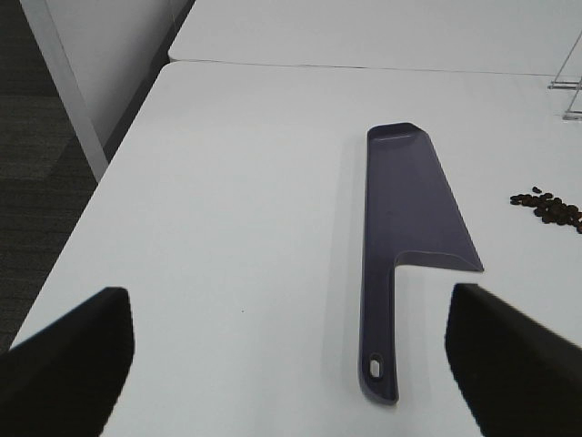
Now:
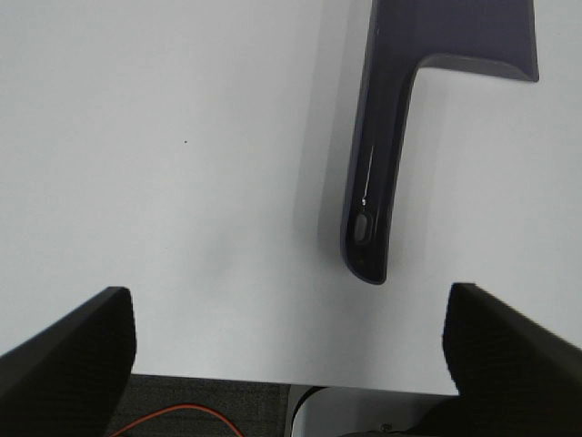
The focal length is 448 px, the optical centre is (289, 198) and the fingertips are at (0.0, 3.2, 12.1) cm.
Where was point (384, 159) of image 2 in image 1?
[384, 321]
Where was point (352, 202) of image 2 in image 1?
[364, 347]
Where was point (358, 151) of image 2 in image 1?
[364, 316]
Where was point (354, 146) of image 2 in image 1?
[361, 317]
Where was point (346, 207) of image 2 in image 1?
[360, 353]
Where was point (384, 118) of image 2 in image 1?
[379, 294]
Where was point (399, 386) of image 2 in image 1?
out of view
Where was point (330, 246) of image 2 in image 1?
[351, 385]
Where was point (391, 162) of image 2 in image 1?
[390, 322]
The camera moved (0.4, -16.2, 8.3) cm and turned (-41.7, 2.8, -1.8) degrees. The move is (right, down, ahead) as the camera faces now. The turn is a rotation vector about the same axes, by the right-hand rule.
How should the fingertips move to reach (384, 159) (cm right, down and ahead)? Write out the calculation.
Match in image 1: (384, 321)
Lens distortion: small
Without the rotation = (384, 321) rotated by (41.7, -2.8, 1.8) degrees = (368, -20)
Parallax in y = -20 - 159 = -179 px
Pixels from centre = -20 - 198 = -218 px
Depth = (focal length · move down - pixels from centre · move ahead) / parallax = (448 · (-16.2) - (-218) · 8.3) / (-179) = (-7257.6 - (-1809.4)) / (-179) = -5448.2 / (-179) = 30.4 cm
Right of the camera = (x - centre x) · depth / focal length = (384 - 289) · 30.4 / 448 = 6.4 cm
Down from the camera = (y - centre y) · depth / focal length = (159 - 198) · 30.4 / 448 = -2.6 cm
From the fingertips = (right, down, depth) - fingertips = (6.4, -2.6, 30.4) - (0.0, 3.2, 12.1) = (6.4, -5.8, 18.3) cm
Would closing now pinch that exact spot? no
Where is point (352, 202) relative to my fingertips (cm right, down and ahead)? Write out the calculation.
Match in image 1: (364, 347)
Lens distortion: small
Without the rotation = (364, 347) rotated by (41.7, -2.8, 1.8) degrees = (343, 7)
Parallax in y = 7 - 202 = -195 px
Pixels from centre = 7 - 198 = -191 px
Depth = (focal length · move down - pixels from centre · move ahead) / parallax = (448 · (-16.2) - (-191) · 8.3) / (-195) = (-7257.6 - (-1585.3)) / (-195) = -5672.3 / (-195) = 29.1 cm
Right of the camera = (x - centre x) · depth / focal length = (352 - 289) · 29.1 / 448 = 4.1 cm
Down from the camera = (y - centre y) · depth / focal length = (202 - 198) · 29.1 / 448 = 0.3 cm
From the fingertips = (right, down, depth) - fingertips = (4.1, 0.3, 29.1) - (0.0, 3.2, 12.1) = (4.1, -2.9, 17.0) cm
Would closing now pinch that exact spot? no
